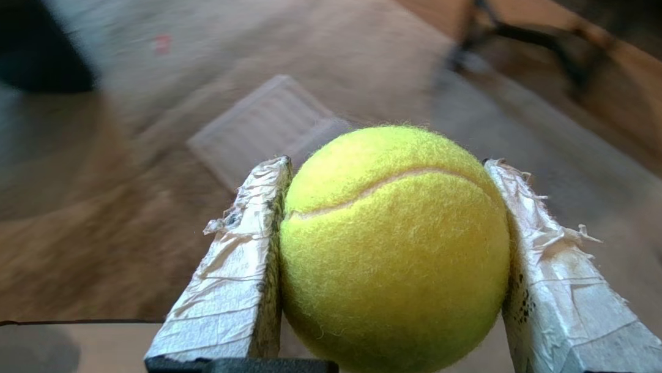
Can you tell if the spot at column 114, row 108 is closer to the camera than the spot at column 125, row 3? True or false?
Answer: true
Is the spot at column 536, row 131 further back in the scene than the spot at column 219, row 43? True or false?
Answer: false
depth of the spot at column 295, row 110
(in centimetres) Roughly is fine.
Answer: about 92 cm
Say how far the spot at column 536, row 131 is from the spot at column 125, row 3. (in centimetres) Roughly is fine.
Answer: about 112 cm
